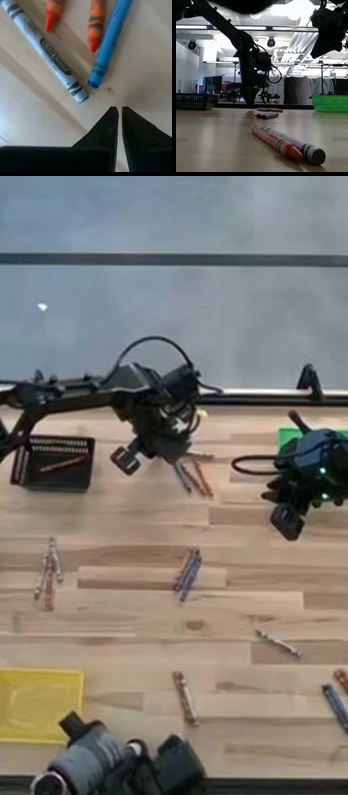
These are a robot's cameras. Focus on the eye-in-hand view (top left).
In the actual world, the blue crayon located at (111, 37) is how far from point (56, 31)? (Unit: centimeters) Answer in a sentence.

The segment joining the blue crayon located at (111, 37) and point (56, 31) has a length of 3.8 cm.

Give the depth of the blue crayon located at (111, 37) relative to the camera. (Unit: centimeters) Answer in a sentence.

Looking through the camera, the blue crayon located at (111, 37) is about 9.7 cm away.

Say the depth of point (79, 72). (Unit: centimeters) Answer in a sentence.

The scene depth at point (79, 72) is 11.3 cm.

distance camera point (55, 24)
(Unit: centimeters) Answer in a sentence.

Relative to the camera, point (55, 24) sits at a depth of 10.8 cm.

Straight-line distance, point (112, 135) to point (112, 87)? (Unit: centimeters) Answer in a sentence.

Measured point to point, point (112, 135) and point (112, 87) are 5.0 cm apart.

From the camera, how far is point (143, 106)? (Unit: centimeters) Answer in a sentence.

Point (143, 106) lies at roughly 10.8 cm from the camera.

Not the pixel distance, the real one: how far is point (142, 143) from point (55, 24)? (Unit: centimeters) Answer in a sentence.

The straight-line distance between point (142, 143) and point (55, 24) is 8.9 cm.

